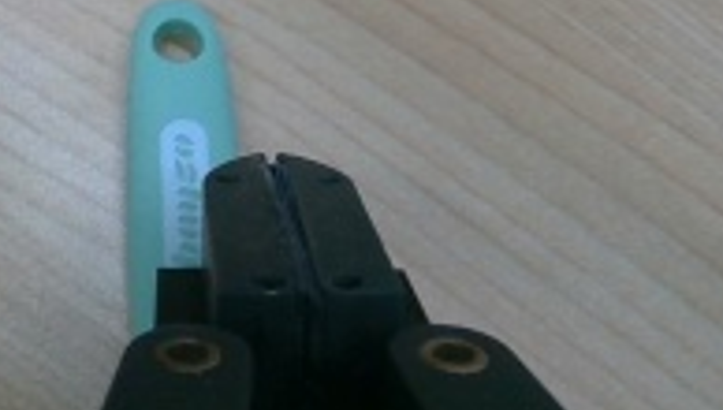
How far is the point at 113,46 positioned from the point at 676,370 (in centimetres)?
10.3

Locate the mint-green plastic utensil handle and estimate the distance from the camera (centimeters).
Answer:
[177, 143], 11.0 centimeters

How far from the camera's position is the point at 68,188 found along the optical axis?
0.393ft

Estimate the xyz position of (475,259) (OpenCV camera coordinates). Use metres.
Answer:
(0.017, 0.008, 0.135)

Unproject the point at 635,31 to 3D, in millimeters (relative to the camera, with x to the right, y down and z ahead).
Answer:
(48, -31, 156)

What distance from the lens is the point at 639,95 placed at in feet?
0.499

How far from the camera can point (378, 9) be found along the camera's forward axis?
0.143m

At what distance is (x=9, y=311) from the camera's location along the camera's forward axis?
0.370 ft

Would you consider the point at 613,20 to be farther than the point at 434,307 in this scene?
Yes

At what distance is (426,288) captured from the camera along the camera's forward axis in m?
0.132

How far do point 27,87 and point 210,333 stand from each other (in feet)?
0.228

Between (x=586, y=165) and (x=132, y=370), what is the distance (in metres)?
0.099

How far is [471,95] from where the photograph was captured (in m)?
0.143

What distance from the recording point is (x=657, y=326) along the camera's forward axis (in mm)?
141

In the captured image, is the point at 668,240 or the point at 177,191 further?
the point at 668,240

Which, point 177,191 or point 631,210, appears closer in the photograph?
point 177,191

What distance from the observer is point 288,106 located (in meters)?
0.134
